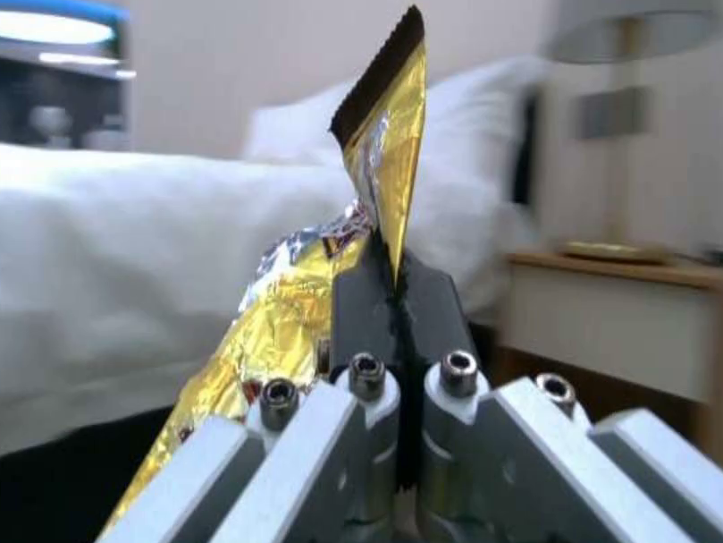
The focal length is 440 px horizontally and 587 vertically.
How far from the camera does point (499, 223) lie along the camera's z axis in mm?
901

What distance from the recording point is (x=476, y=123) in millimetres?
1246

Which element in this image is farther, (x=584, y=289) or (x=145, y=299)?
(x=584, y=289)

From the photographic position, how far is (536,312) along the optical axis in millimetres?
972

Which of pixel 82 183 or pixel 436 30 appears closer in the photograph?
pixel 82 183

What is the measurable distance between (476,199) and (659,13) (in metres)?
0.411

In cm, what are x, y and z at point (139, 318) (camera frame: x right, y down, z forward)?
(-26.1, 4.2, 50.0)

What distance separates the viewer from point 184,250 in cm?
53.6

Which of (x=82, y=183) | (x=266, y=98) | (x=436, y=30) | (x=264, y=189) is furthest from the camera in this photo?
(x=266, y=98)

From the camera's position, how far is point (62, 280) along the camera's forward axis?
0.444 metres

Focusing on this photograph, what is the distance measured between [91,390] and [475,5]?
1.470 meters

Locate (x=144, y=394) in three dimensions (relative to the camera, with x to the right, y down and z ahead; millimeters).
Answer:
(-264, 112, 518)

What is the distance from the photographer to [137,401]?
1.686ft

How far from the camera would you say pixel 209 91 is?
252.2 centimetres

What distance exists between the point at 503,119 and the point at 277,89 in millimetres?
1301

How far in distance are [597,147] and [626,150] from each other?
7.9cm

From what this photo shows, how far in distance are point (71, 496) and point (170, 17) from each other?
267.6 cm

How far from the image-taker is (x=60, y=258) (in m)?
0.444

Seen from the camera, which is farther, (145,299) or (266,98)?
(266,98)

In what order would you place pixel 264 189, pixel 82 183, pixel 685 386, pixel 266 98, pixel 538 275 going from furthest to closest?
1. pixel 266 98
2. pixel 538 275
3. pixel 685 386
4. pixel 264 189
5. pixel 82 183

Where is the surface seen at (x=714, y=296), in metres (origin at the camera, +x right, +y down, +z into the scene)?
(0.593, 0.031, 0.753)

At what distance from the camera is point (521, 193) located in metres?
1.349
